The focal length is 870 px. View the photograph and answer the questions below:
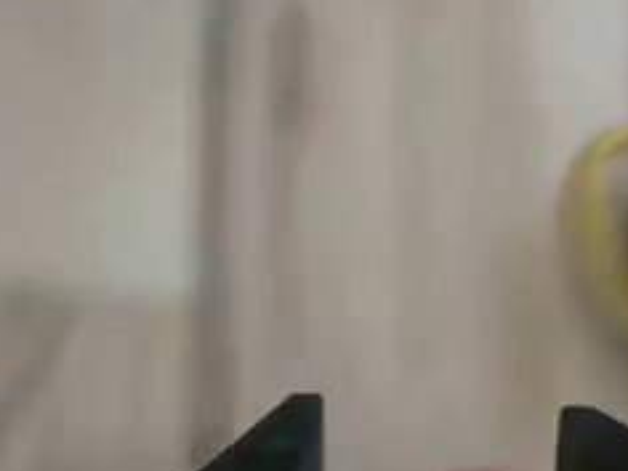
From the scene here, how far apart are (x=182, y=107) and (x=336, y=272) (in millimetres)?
42

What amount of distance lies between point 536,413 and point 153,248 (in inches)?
3.60

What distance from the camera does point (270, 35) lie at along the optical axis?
0.581ft

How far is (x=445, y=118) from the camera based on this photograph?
19.7cm

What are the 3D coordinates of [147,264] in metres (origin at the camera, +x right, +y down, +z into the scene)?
(-0.028, 0.005, 0.149)

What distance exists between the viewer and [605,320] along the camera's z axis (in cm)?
20.5

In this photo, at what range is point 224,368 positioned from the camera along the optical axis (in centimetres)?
15.0

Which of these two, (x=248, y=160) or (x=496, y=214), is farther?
(x=496, y=214)

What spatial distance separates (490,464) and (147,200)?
8.7 centimetres

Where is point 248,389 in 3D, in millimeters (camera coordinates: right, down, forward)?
(-11, 27, 151)

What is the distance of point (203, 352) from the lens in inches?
5.87

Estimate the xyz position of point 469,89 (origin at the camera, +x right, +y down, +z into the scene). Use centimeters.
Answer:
(3.7, -3.4, 20.3)

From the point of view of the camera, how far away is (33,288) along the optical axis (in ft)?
0.45

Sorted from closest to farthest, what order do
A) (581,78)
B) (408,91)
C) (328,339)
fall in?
1. (328,339)
2. (408,91)
3. (581,78)

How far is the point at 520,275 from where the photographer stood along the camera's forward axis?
19.5 centimetres

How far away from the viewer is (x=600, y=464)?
8.6 centimetres

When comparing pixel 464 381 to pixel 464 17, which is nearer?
pixel 464 381

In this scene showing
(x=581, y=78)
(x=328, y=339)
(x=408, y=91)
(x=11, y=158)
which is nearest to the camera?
(x=11, y=158)

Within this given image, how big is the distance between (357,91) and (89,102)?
0.06m

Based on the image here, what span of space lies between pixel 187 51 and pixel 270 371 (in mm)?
62

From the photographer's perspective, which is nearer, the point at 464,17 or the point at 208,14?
the point at 208,14

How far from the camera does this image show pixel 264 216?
16.4 centimetres
